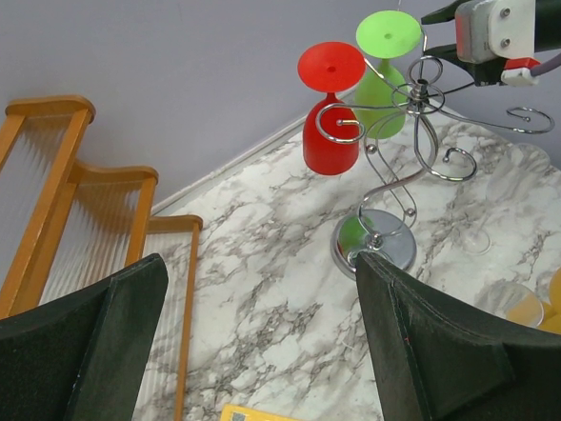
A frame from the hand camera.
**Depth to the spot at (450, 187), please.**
It's roughly 73 centimeters from the lens.

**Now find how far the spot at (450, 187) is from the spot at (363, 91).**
I'd say 32 centimeters.

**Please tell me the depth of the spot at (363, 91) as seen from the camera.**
Roughly 53 centimeters.

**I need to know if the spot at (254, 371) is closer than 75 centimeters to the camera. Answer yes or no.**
yes

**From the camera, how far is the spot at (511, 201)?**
It's roughly 71 centimeters from the lens.

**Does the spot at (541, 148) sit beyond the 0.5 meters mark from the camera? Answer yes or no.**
yes

